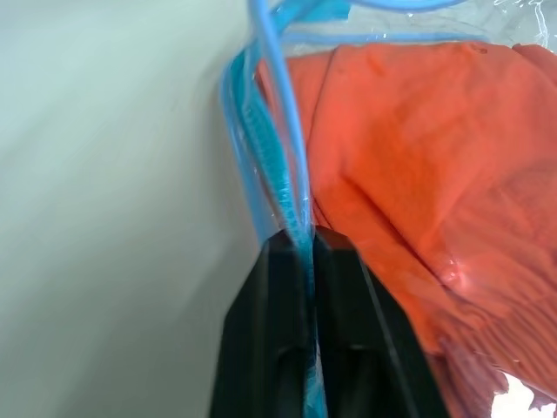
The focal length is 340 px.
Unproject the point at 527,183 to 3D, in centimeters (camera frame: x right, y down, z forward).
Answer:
(10.2, -1.0, 13.6)

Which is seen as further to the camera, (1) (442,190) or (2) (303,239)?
(1) (442,190)

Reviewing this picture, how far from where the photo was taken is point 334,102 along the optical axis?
0.13m

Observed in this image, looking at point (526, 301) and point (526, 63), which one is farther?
point (526, 63)

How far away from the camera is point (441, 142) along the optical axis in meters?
0.13

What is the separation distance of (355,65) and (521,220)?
0.09 m

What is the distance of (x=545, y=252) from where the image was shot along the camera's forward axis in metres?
0.12

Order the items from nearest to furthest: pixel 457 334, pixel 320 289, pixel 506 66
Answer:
pixel 320 289
pixel 457 334
pixel 506 66

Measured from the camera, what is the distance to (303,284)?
0.226ft

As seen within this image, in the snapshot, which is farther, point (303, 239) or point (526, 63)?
point (526, 63)

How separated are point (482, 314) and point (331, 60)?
0.348ft

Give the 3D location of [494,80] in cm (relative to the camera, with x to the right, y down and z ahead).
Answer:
(10.1, -5.9, 15.6)

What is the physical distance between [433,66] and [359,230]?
0.09 meters

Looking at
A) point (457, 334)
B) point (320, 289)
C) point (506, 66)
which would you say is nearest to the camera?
point (320, 289)

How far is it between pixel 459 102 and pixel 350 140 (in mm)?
60

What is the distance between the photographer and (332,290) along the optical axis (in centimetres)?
6.7

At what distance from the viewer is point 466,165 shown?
0.428 feet

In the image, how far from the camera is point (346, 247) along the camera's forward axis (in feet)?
0.25

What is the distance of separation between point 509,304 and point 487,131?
0.238 ft

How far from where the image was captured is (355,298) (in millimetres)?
66

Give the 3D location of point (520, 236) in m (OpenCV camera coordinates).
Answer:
(0.090, 0.010, 0.124)

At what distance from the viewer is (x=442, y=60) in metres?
0.15

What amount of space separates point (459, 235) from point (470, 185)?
0.02 m
